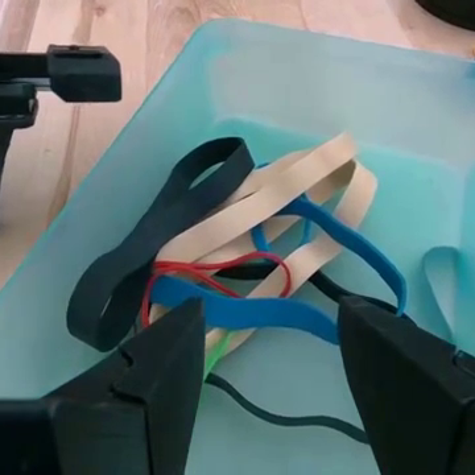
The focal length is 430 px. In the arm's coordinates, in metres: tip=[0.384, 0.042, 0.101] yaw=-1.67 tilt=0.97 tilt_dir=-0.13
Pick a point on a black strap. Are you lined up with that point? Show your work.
Black strap: at (108, 294)
Going straight down, the gripper lands at: (242, 414)
Gap right in the picture ≈ -0.059 m
Gap up in the picture ≈ 0.038 m
Picture right, in the arm's axes = (cos(yaw), sin(yaw)) = (cos(-1.67), sin(-1.67)) = (-0.099, -0.995)
Picture up, in the arm's axes = (-sin(yaw), cos(yaw)) = (0.995, -0.099)
Move = gap right * picture right + gap up * picture up = -0.059 * (-0.099, -0.995) + 0.038 * (0.995, -0.099) = (0.044, 0.055) m
Goal = tip + move = (0.384, 0.042) + (0.044, 0.055) = (0.428, 0.097) m
Length of the move = sqrt(0.044^2 + 0.055^2) = 0.070 m
Lined up (within 0.02 m)? 0.070 >= 0.02, so no
